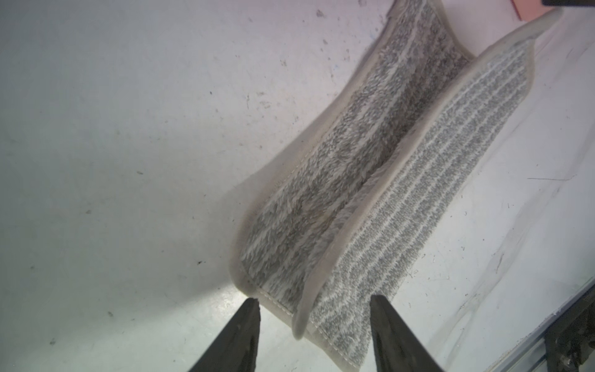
- How much larger is the depth of the surface at column 468, row 312 than that of the surface at column 360, row 210 (mm)? Roughly is fine. Tell me briefly.
- Just about 78 millimetres.
- Looking at this photo, what's the depth of the surface at column 306, row 142 (mm)? Roughly is fine. Tell me briefly.
- 128 millimetres.
- Can you tell if the surface at column 331, row 68 is closer to the camera than the surface at column 452, row 72?
- Yes.
- Estimate depth: the surface at column 87, row 254. (in mm) Roughly is fine. Tell me briefly.
- Estimated at 99 millimetres.
- Distance from the surface at column 468, row 312 to the surface at column 360, row 210 (mm)? Roughly is fine. Answer in a sentence.
- The distance is about 177 millimetres.
- camera to the surface at column 422, row 69 distance pls
(in mm) Roughly is fine. Tell me briefly.
- About 150 millimetres from the camera.
- How distant is the surface at column 87, row 254 from the surface at column 422, row 69 (mm)? Roughly is fine. Answer in a sentence.
- That's roughly 224 millimetres.
